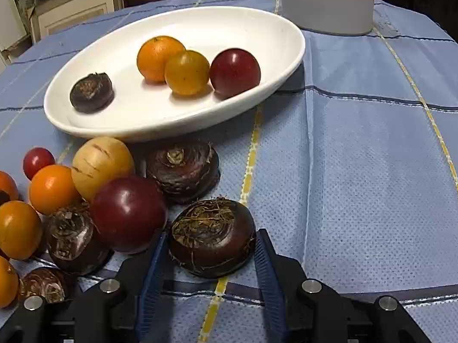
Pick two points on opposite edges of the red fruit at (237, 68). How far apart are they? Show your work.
Actual size ≈ 3.8 cm
Edges: (210, 81), (257, 60)
Size in pixels = √((257 - 210)² + (81 - 60)²) = 51 px
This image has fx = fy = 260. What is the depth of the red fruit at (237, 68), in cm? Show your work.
Distance from the camera = focal length × actual size / size in pixels = 260 × 3.8 / 51 = 19.4 cm
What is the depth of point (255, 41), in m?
0.264
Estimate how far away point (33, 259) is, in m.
0.142
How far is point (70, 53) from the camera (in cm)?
40.0
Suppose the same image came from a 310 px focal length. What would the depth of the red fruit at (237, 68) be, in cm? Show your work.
Distance from the camera = focal length × actual size / size in pixels = 310 × 3.8 / 51 = 23.1 cm
